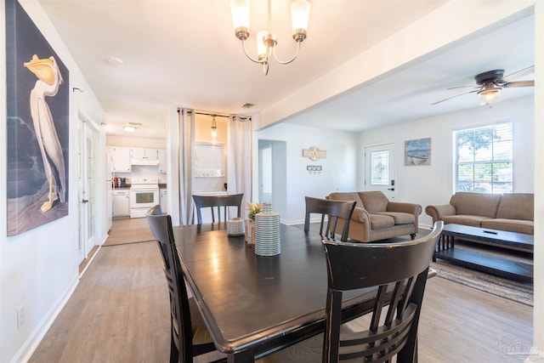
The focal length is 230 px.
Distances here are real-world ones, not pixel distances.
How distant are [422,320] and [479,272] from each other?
1651mm

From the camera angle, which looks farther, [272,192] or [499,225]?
[272,192]

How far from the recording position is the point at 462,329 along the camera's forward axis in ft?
5.94

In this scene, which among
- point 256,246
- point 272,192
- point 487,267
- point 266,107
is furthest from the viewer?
point 272,192

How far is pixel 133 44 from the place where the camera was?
2.30 metres

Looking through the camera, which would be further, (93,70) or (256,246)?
(93,70)

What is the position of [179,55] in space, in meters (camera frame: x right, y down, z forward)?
(-1.01, -1.38, 2.52)

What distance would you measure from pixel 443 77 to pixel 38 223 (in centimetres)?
465

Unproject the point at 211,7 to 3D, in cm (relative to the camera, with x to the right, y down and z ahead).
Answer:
(-48, -137, 181)

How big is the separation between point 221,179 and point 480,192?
17.5 ft

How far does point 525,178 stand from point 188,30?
5.74m

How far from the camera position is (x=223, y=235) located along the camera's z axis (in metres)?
1.76

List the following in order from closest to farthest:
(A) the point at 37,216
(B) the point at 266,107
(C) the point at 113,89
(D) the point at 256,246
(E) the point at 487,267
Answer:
(D) the point at 256,246 < (A) the point at 37,216 < (E) the point at 487,267 < (C) the point at 113,89 < (B) the point at 266,107

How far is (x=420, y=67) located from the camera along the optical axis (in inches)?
112

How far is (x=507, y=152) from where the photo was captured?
430 centimetres

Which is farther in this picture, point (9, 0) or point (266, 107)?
point (266, 107)

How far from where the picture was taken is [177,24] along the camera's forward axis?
2.01m

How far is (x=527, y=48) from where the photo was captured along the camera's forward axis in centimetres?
244

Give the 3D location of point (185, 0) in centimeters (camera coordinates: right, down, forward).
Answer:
(-65, -137, 174)

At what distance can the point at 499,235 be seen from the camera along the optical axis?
120 inches

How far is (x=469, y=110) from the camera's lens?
4734mm

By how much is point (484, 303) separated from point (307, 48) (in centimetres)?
305

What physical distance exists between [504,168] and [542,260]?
165 inches
